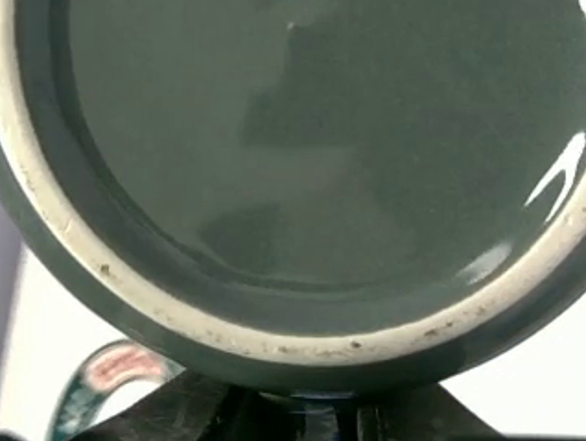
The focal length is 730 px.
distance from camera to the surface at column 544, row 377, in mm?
Maybe 295 millimetres.

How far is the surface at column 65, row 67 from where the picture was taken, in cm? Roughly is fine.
It's roughly 8 centimetres from the lens.

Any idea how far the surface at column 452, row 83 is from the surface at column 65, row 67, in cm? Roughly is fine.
They're about 4 centimetres apart.

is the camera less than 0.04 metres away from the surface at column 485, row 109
no

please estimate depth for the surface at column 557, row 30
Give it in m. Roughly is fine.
0.08 metres from the camera.

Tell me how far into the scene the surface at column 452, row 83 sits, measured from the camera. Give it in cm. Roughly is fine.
8 centimetres from the camera.

